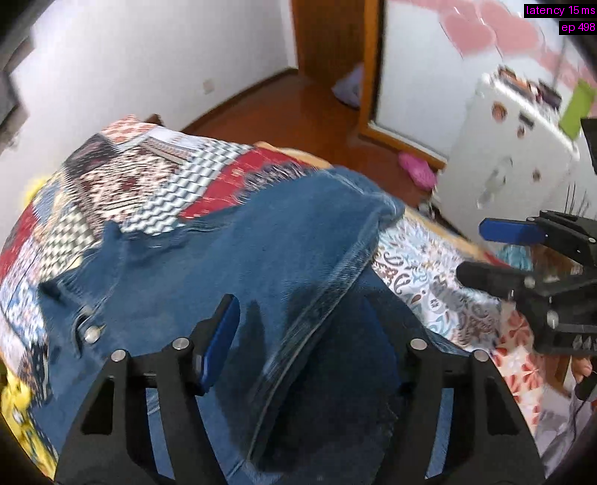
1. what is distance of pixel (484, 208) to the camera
0.601 m, roughly.
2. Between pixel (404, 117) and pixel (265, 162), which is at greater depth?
It's pixel (404, 117).
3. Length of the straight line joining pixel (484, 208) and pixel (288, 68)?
Around 1.907 m.
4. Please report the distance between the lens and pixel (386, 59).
About 0.690 m.
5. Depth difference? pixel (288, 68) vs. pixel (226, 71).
0.406 m farther.
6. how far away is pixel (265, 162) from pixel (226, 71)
Estimated: 1.505 m.
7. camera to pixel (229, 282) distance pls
Roughly 0.175 m.
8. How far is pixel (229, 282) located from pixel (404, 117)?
Straight line: 1.081 m.
